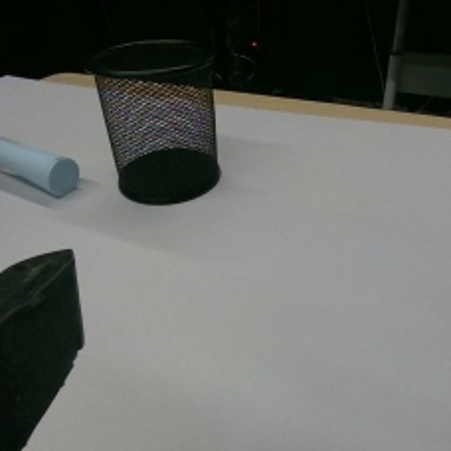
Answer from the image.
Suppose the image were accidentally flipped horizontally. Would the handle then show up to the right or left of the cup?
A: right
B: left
A

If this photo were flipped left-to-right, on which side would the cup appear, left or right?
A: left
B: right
B

